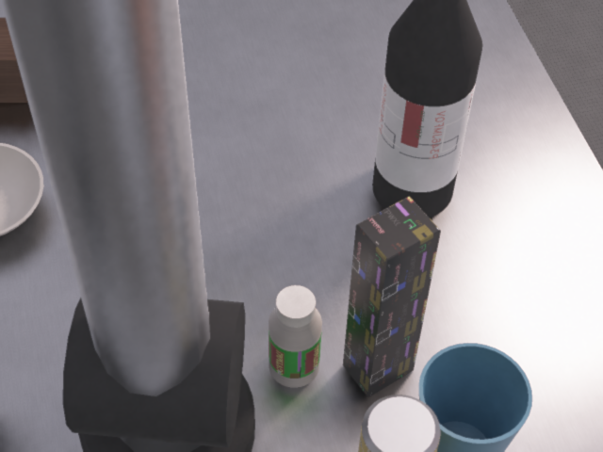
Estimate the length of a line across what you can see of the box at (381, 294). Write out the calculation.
Physical size ≈ 6.0 cm
Edges: (349, 289), (426, 303)
Size in pixels = sqrt((426 - 349)^2 + (303 - 289)^2) = 78 px
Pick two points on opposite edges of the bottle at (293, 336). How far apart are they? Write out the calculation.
Physical size ≈ 4.0 cm
Edges: (268, 336), (320, 336)
Size in pixels = 320 - 268 = 52 px
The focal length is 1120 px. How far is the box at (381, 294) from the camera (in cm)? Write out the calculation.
Distance = focal length * physical size / size in pixels = 1120 * 6.0 / 78 = 86.2 cm
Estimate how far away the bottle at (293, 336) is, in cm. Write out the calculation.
Distance = focal length * physical size / size in pixels = 1120 * 4.0 / 52 = 86.2 cm
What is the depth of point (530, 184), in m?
1.056
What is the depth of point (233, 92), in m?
1.120
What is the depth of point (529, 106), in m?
1.116
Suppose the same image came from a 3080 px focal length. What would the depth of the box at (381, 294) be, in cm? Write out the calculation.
Distance = focal length * physical size / size in pixels = 3080 * 6.0 / 78 = 236.9 cm
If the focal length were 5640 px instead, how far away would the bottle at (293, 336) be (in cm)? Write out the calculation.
Distance = focal length * physical size / size in pixels = 5640 * 4.0 / 52 = 433.8 cm
